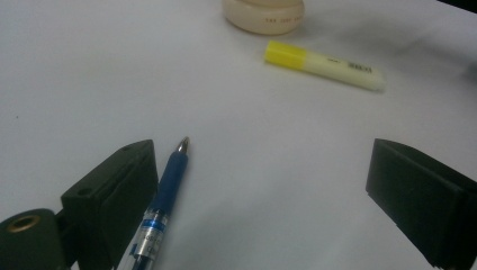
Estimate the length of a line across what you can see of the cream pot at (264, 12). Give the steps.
Physical span ≈ 9.3 cm
Edge pixels: (225, 17), (303, 17)
Span in pixels = 303 − 225 = 78 px
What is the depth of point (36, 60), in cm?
21.2
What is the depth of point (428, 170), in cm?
6.6
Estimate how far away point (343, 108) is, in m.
0.217
